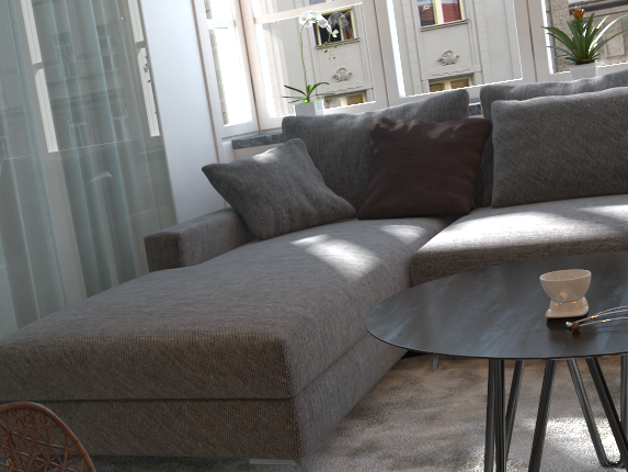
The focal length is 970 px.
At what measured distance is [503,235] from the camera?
311 cm

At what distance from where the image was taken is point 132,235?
3.77m

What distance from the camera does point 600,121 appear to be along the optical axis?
11.6ft

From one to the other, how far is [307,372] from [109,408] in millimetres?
548

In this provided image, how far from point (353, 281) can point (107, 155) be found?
1.33m

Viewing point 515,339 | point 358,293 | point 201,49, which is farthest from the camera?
point 201,49

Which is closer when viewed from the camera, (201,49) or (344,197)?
(344,197)

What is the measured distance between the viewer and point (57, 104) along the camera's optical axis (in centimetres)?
339

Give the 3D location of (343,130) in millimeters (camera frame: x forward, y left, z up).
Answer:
(4079, -122, 443)

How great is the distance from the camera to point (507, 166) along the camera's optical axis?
143 inches

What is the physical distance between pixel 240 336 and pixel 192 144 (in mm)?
2092

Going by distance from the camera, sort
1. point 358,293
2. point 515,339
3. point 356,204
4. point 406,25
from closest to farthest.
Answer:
point 515,339 → point 358,293 → point 356,204 → point 406,25

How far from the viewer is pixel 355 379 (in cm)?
265

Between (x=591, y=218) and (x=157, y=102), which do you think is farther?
(x=157, y=102)

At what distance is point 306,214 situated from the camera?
3.81m

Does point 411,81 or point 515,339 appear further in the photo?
point 411,81

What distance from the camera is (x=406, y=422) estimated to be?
2738 mm

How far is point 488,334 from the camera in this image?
5.78 ft

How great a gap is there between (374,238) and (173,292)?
2.68 feet

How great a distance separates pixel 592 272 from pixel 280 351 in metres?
0.71

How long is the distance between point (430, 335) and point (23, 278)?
178 centimetres

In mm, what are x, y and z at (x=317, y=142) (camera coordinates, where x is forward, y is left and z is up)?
(4106, -12, 396)

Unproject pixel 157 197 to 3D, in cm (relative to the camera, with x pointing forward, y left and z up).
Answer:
(396, 65, 16)
